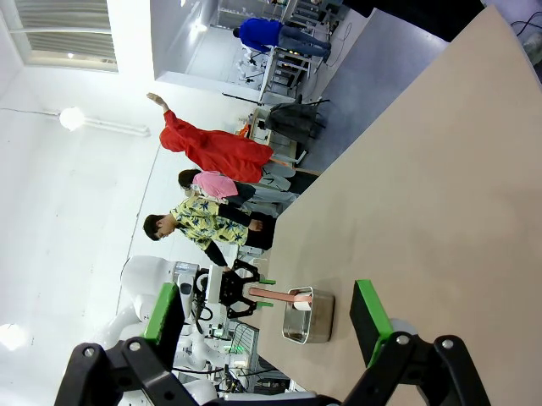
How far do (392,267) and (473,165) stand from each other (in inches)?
8.35

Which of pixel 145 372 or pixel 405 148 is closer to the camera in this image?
pixel 145 372

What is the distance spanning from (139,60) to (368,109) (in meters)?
2.796

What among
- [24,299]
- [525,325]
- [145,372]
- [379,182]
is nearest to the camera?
[145,372]

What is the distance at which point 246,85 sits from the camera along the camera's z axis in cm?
430.3

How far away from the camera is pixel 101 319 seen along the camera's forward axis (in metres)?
3.873

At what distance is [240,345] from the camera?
235.0 cm

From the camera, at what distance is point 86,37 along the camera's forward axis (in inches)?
118.24

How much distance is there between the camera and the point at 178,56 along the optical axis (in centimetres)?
390.0

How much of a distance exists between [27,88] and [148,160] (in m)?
2.563

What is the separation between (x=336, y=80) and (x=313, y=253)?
128.63 inches

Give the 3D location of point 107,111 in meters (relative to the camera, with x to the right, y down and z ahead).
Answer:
(-2.548, -1.502, 4.116)

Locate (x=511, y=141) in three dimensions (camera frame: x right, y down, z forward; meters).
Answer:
(0.276, -0.077, 0.272)

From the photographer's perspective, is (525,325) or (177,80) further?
(177,80)

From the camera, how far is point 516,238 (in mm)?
247

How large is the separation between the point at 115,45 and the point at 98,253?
2.937 m

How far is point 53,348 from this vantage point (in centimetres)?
348.3

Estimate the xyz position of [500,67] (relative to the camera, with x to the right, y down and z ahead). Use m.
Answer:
(0.297, -0.184, 0.289)

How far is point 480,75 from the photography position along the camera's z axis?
1.074ft

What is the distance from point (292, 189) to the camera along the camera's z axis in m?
2.610

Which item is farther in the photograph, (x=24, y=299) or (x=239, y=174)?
(x=24, y=299)

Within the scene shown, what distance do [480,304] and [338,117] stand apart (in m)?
3.171

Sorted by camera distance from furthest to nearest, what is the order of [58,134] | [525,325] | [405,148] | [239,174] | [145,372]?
[58,134], [239,174], [405,148], [525,325], [145,372]
